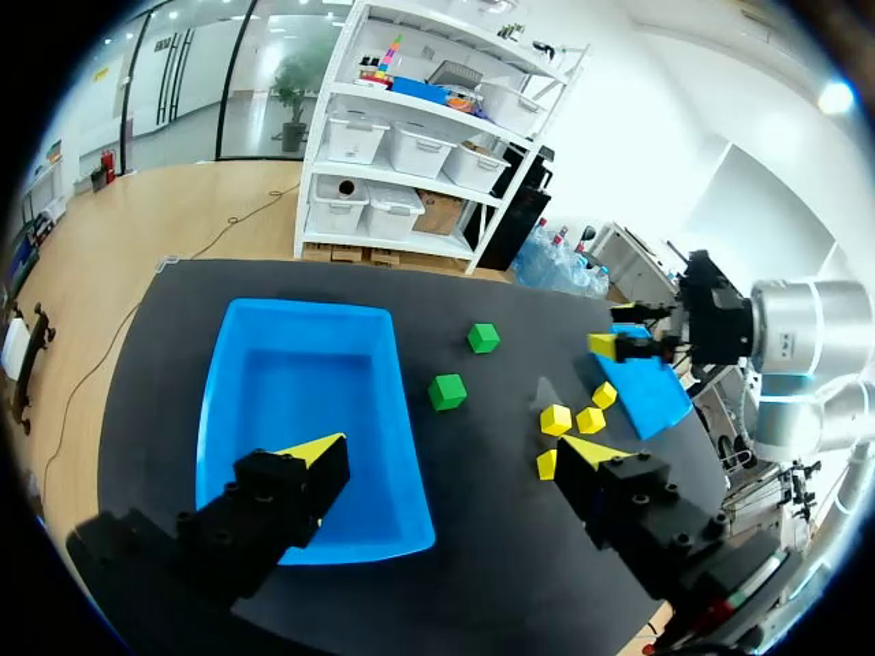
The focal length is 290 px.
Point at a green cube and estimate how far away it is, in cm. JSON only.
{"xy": [447, 392], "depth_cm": 31.2}
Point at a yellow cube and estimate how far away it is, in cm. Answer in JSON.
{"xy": [557, 416], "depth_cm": 34.5}
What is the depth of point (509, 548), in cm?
23.6
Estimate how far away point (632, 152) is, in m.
1.815
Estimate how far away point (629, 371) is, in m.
0.457
